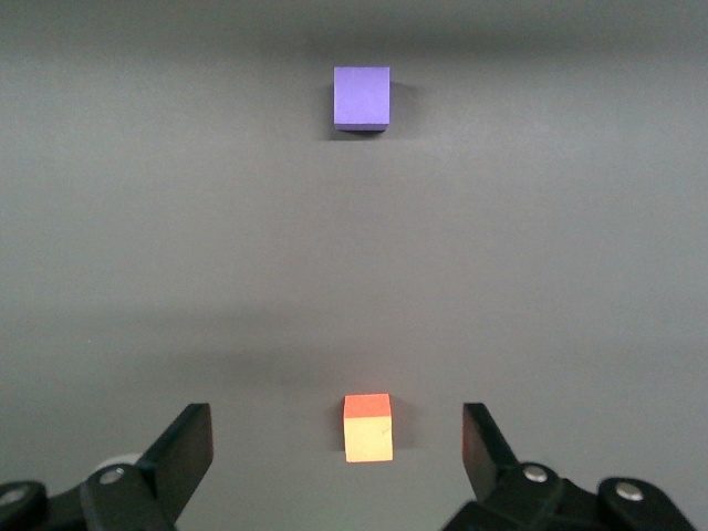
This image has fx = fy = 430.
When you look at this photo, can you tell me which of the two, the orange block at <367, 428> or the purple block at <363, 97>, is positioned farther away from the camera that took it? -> The orange block.
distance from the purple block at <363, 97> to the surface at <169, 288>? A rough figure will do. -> 0.35 meters.
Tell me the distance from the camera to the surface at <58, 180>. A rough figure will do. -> 0.55 meters.
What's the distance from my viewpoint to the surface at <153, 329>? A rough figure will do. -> 0.58 meters.
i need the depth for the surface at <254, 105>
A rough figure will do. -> 0.53 meters.
